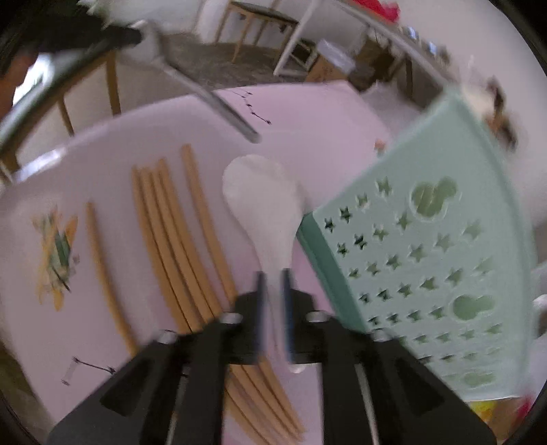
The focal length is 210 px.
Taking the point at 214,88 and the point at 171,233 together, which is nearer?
the point at 171,233

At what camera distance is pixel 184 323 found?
0.098m

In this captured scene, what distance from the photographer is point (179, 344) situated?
0.062 metres

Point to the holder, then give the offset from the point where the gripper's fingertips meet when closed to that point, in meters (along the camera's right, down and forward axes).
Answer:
(427, 260), offset (0.080, -0.019, -0.044)

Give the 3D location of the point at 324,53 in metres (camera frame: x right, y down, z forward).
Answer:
(0.315, -1.004, 0.889)

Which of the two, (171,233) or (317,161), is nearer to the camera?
(171,233)

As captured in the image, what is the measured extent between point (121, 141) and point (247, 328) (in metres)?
0.152

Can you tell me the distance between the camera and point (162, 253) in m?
0.107

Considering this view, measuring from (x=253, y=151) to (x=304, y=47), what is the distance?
1.790 m

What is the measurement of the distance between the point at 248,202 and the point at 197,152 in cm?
5.4

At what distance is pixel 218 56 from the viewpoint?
3.376ft

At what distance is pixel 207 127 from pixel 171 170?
0.052 m

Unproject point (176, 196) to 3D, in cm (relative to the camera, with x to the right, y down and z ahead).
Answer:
(-5.9, -1.9, 12.1)

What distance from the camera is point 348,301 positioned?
13.9 centimetres

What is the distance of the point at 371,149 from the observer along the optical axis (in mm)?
245

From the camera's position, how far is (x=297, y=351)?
0.217ft

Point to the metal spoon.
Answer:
(212, 99)

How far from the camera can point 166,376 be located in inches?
1.88

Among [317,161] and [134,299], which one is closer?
[134,299]
